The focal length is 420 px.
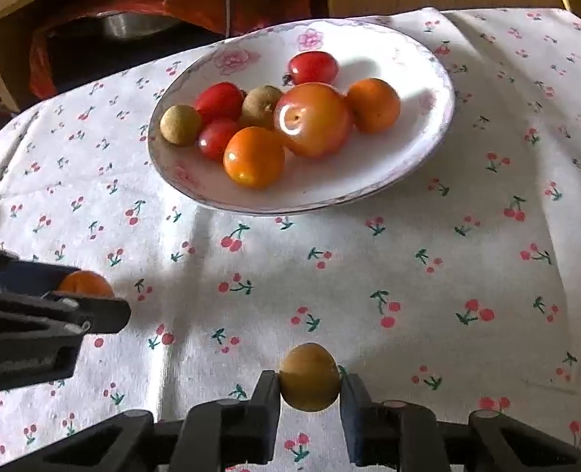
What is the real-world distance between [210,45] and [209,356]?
275 millimetres

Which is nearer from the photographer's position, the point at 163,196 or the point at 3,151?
the point at 163,196

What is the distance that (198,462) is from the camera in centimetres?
6.6

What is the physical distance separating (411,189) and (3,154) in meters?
0.35

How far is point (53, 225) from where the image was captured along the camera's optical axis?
0.862ft

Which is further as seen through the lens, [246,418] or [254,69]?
[254,69]

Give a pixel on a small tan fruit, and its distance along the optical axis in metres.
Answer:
(309, 376), 0.128 metres

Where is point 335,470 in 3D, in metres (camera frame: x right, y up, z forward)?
(0.018, -0.093, 0.151)

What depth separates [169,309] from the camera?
0.21 m

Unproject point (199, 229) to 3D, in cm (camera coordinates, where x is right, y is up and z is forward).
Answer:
(-5.0, 0.4, 22.9)

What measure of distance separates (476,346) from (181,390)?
13.4 centimetres

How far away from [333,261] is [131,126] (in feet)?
0.66

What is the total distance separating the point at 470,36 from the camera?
0.29 m

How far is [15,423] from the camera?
0.18m

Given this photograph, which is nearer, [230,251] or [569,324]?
[569,324]

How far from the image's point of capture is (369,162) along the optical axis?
22.6cm

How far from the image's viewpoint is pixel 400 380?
0.17 meters

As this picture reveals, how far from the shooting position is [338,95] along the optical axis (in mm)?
212
